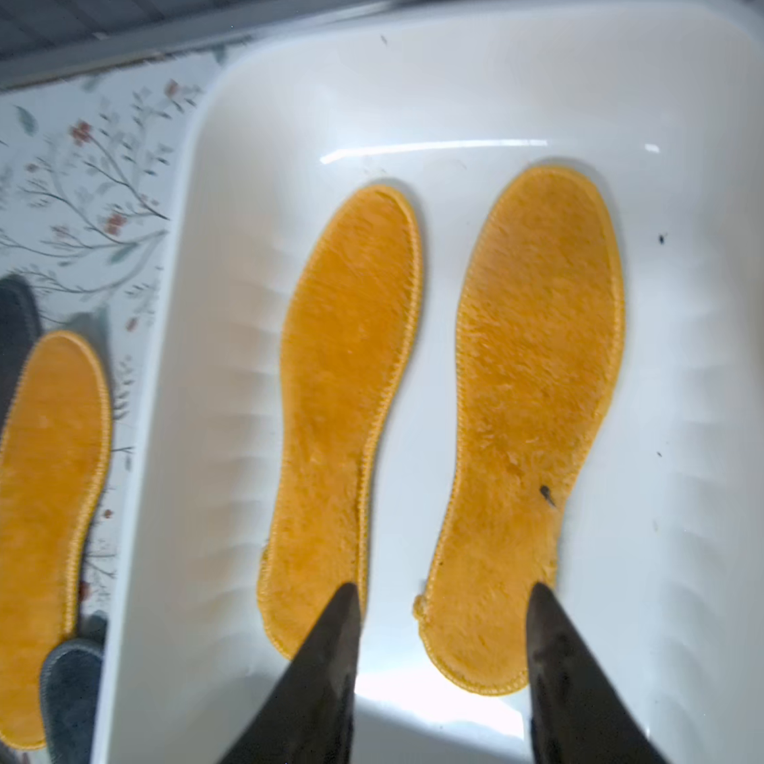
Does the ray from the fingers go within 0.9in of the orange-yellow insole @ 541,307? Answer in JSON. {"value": false}
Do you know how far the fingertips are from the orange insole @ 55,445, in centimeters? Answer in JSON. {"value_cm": 31.1}
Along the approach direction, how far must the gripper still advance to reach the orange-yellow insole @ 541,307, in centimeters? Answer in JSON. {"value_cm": 13.8}
